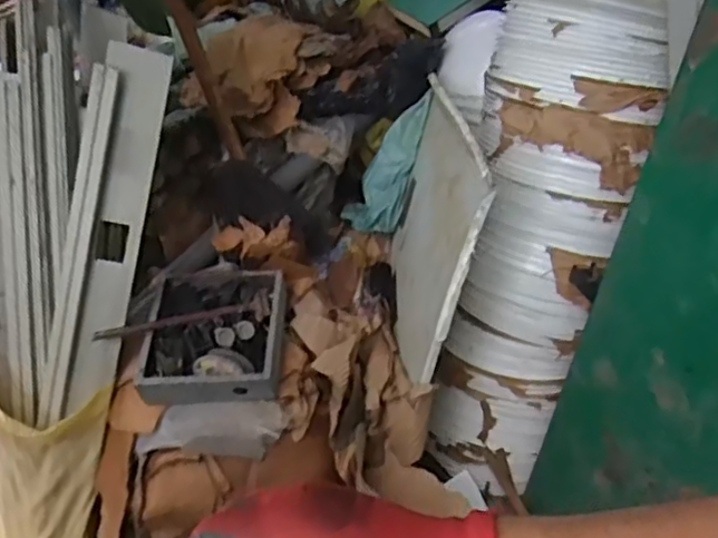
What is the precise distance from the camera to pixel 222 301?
57.23 inches

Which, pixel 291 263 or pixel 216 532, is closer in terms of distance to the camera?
pixel 216 532

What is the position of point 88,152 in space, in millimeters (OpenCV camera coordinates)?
(-443, -197, 1228)

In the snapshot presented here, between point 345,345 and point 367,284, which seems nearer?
point 345,345

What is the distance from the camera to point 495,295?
4.660 ft

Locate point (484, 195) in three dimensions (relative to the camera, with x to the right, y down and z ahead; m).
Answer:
(0.205, -0.120, 1.135)

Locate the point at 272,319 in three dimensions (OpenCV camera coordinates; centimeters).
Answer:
(-16.0, 9.3, 139.2)

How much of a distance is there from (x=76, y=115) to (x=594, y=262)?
0.959m

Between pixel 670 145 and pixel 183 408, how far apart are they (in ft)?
3.204

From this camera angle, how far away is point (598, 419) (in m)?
1.265

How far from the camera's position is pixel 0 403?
1.459m

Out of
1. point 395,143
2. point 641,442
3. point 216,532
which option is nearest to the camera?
point 216,532

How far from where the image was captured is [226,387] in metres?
1.342

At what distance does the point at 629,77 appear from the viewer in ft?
3.989

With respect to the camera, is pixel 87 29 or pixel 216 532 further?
pixel 87 29

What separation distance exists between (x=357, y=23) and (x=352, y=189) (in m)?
0.414

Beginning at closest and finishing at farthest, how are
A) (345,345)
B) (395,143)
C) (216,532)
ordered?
(216,532)
(345,345)
(395,143)

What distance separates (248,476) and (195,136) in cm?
69.5

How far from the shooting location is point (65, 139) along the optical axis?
1242 millimetres

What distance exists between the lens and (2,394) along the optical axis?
1451 mm

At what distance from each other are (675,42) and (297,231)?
31.24 inches

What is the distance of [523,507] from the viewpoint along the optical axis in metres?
1.552

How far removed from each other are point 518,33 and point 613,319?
1.841ft
